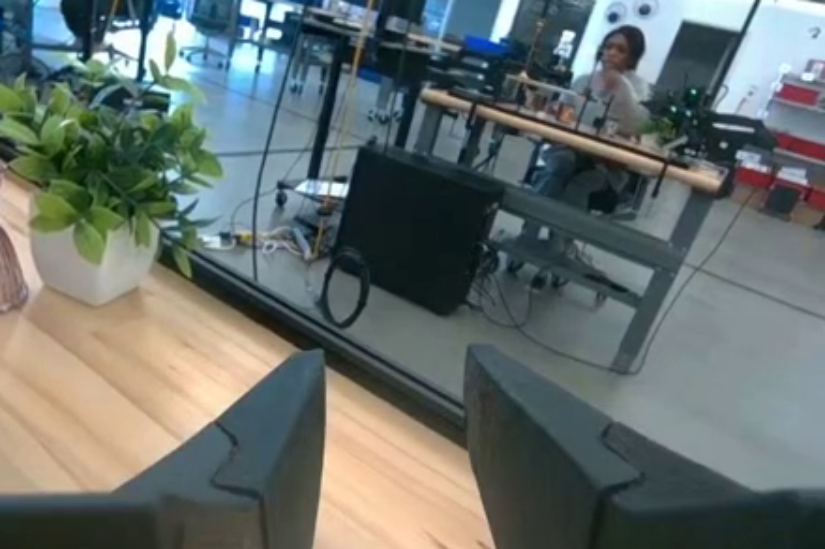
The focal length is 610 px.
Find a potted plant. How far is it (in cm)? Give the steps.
Position in the image: (113, 160)
Edges: (75, 79), (142, 276)
Apparent span = √((142 − 75)² + (276 − 79)²) = 208 px
Real span ≈ 14.3 cm
Depth = focal length × real span ÷ apparent span = 610 × 14.3 ÷ 208 = 41.9 cm
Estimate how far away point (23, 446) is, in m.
0.302
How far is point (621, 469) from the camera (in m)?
0.063
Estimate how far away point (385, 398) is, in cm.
41.6
